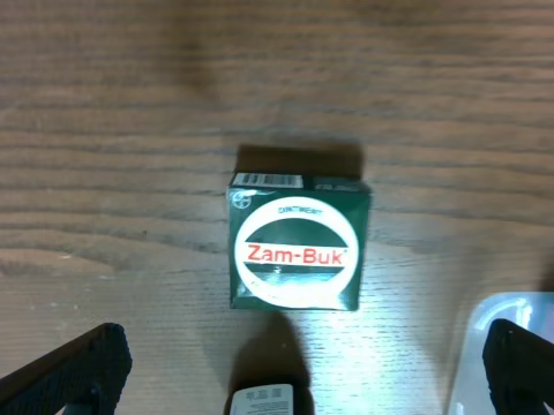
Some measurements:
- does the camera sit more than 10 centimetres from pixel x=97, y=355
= no
